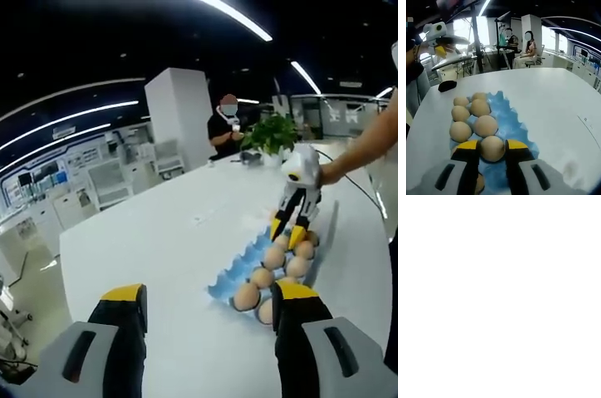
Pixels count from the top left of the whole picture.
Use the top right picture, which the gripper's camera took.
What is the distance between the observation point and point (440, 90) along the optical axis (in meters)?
0.319

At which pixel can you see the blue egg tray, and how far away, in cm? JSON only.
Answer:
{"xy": [512, 122], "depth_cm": 17.6}

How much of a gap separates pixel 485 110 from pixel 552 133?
171 millimetres

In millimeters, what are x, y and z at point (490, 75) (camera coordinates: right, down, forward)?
(-70, -118, 449)

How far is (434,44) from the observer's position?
0.169m

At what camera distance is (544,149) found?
14.1cm

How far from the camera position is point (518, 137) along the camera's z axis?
0.485 feet

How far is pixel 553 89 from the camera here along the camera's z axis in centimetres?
34.3

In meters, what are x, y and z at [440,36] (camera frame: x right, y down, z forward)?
(-0.209, -0.220, 0.181)

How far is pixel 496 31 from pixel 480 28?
2.780 metres

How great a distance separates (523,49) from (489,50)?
288.2 cm

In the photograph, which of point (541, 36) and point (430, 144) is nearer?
point (430, 144)

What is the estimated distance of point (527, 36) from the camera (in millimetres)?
1687

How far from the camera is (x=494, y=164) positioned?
10.2cm

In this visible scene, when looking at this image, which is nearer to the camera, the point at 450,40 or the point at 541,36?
the point at 450,40

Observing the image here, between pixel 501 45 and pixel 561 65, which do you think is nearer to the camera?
pixel 501 45

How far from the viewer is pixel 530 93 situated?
0.311 metres

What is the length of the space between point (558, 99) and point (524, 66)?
1819 mm
